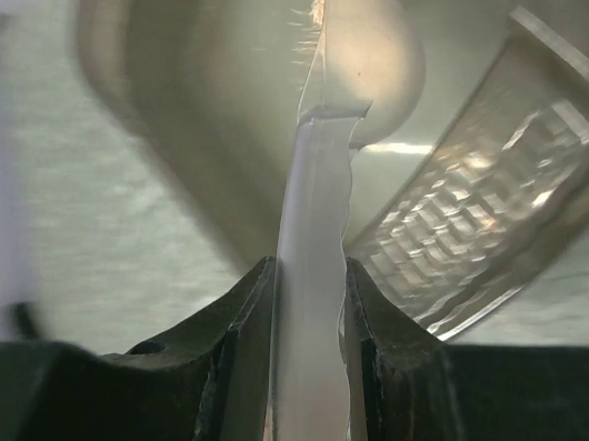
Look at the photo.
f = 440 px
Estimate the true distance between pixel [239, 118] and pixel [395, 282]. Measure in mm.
226

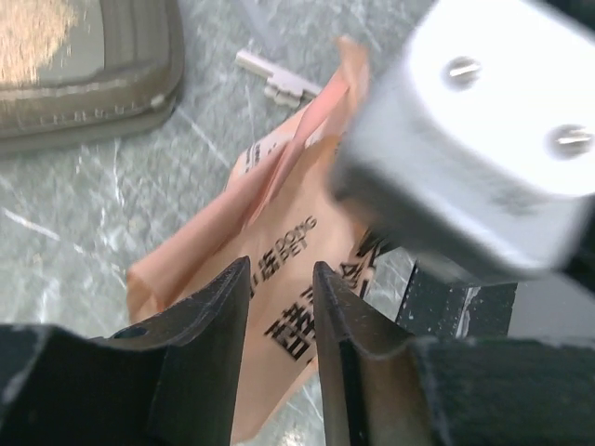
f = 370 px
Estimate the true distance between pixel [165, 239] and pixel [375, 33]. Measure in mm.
395

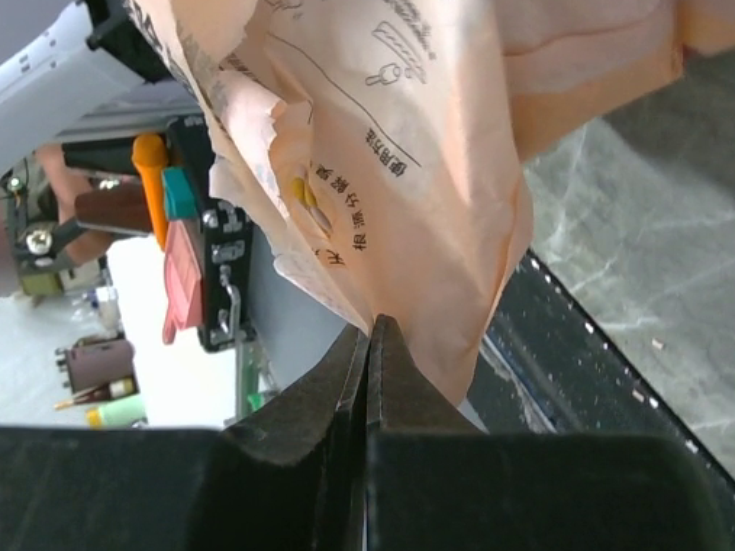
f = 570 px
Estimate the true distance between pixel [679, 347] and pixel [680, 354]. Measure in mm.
3

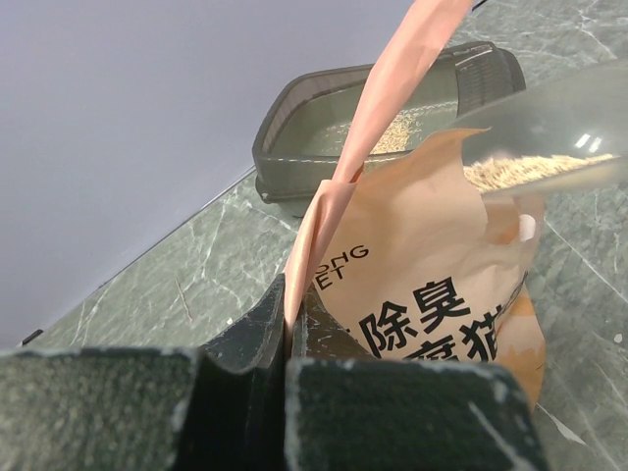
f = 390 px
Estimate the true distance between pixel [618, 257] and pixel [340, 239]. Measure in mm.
328

